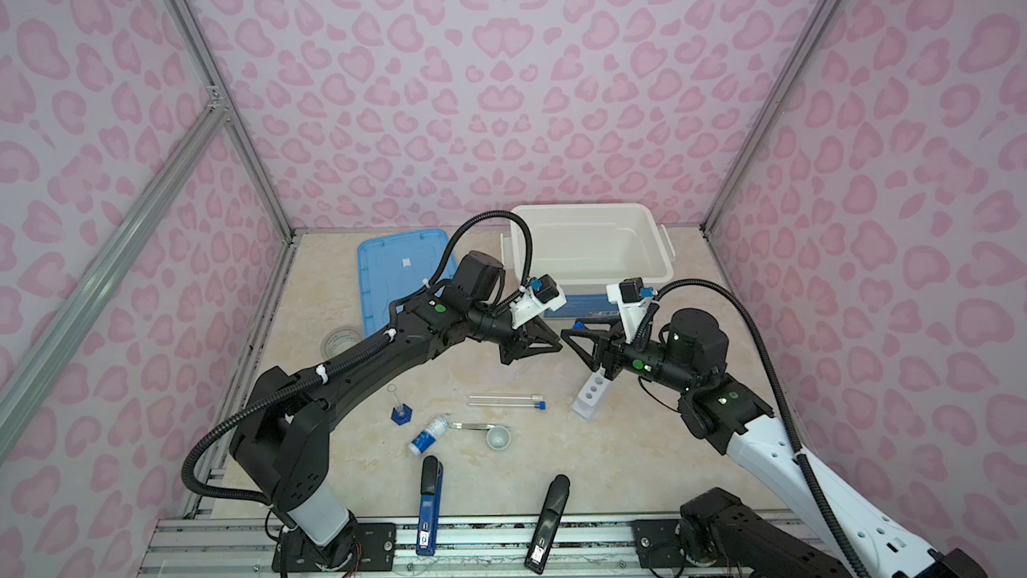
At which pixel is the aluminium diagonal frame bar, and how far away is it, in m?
(214, 118), 0.891 m
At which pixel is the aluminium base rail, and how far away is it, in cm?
(587, 549), 75.3 cm
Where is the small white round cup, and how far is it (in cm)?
(498, 438), 85.6 cm
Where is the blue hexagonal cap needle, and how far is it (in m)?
(400, 414), 0.894 m
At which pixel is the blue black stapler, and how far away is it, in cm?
(431, 487), 76.6 cm
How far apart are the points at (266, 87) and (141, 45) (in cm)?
23.5
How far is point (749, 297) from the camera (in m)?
1.111
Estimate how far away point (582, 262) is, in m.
1.165
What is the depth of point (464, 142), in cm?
106.1
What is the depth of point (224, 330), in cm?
99.2
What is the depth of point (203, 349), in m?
0.914
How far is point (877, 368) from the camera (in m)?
0.764
